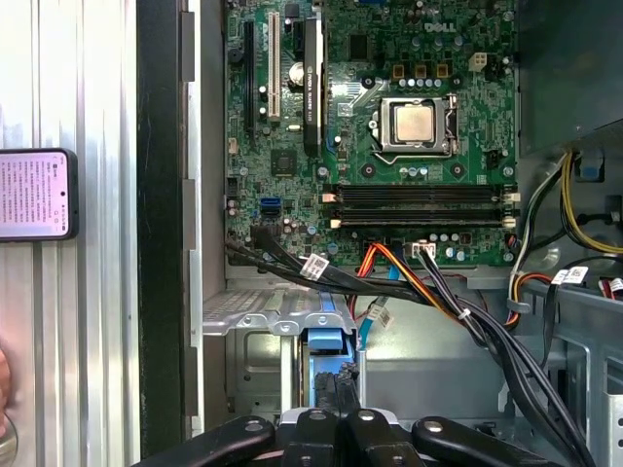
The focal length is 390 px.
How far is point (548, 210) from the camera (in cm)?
33.5
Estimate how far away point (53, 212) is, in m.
0.330
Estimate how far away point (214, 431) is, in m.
0.104
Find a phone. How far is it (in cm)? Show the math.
Location: (34, 193)
Edges: (39, 149), (39, 240)
Span in pixels = 240 - 149 = 91 px
Actual span ≈ 7.9 cm
Depth = focal length × actual span / span in pixels = 390 × 7.9 / 91 = 33.9 cm
